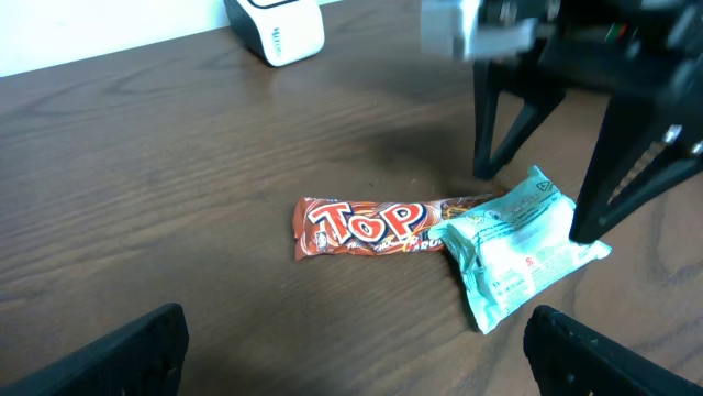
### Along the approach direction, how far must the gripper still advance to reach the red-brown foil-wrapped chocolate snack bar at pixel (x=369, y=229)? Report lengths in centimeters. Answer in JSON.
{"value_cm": 15.0}

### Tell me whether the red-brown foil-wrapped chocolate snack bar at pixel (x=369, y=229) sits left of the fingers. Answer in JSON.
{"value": false}

